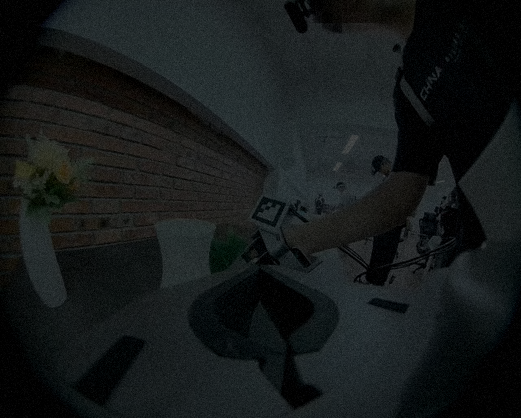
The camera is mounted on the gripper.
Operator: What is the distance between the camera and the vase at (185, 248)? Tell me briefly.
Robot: Roughly 0.09 m from the viewpoint.
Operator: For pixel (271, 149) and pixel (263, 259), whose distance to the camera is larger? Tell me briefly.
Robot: Pixel (271, 149) is further.
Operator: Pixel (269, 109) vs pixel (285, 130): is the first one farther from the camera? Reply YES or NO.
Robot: NO
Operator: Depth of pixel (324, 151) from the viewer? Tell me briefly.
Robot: Estimated at 3.71 m.
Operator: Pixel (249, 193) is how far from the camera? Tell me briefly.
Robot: Estimated at 1.31 m.
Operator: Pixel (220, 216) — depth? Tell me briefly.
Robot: Roughly 0.94 m.
